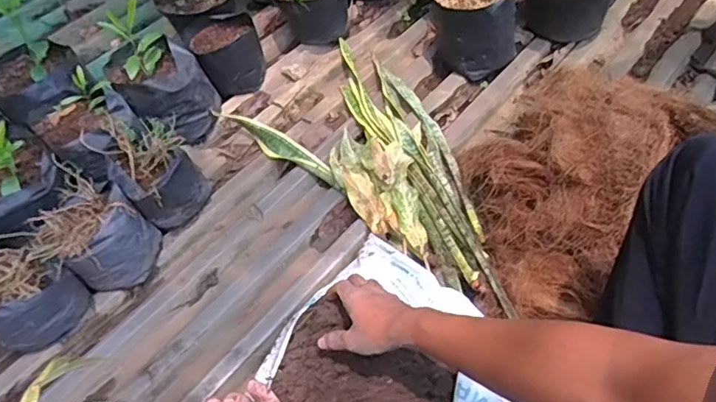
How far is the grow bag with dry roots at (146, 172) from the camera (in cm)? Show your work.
Opposite edges: (99, 112), (197, 214)
Physical size ~ 23.7 cm
Apparent size = sqrt((197 - 99)**2 + (214 - 112)**2) = 141 px
Focal length ~ 560 px
Depth = focal length * physical size / apparent size = 560 * 23.7 / 141 = 94.1 cm
